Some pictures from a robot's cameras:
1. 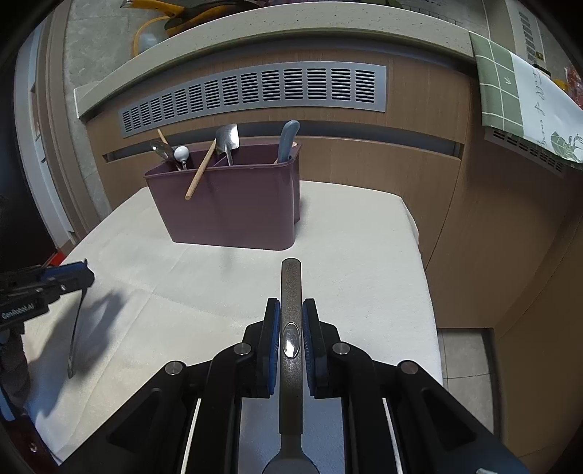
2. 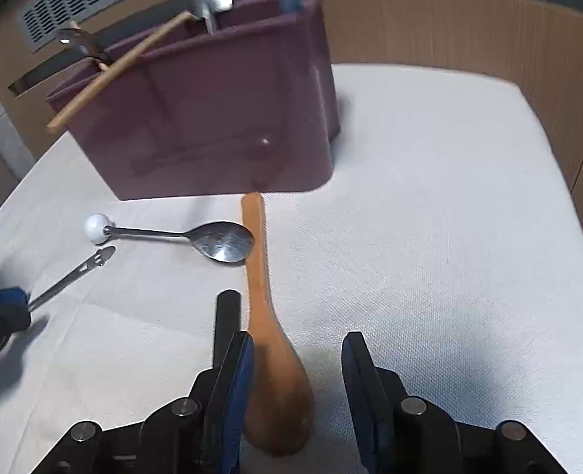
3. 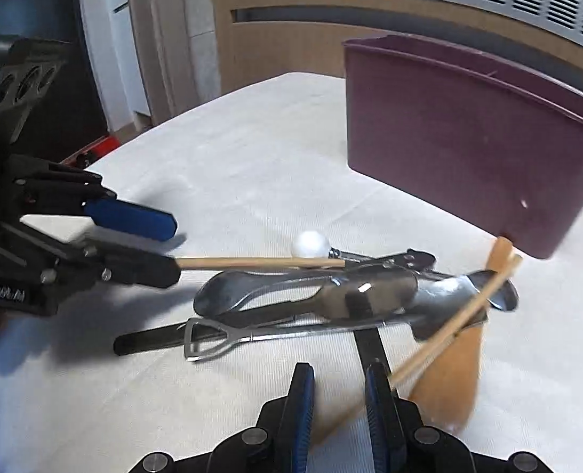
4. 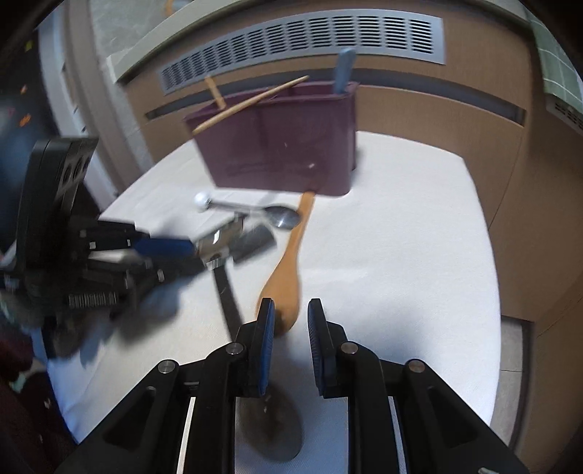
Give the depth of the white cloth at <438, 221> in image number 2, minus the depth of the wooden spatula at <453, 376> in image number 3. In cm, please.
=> 4.3 cm.
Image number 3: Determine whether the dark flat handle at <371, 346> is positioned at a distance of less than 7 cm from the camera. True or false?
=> False.
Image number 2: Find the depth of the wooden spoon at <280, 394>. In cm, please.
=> 12.4 cm.
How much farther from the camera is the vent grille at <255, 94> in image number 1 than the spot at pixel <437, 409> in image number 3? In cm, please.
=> 19.0 cm.
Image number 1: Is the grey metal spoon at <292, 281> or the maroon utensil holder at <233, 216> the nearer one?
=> The grey metal spoon.
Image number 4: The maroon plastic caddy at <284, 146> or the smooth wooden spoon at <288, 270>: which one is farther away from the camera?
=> The maroon plastic caddy.
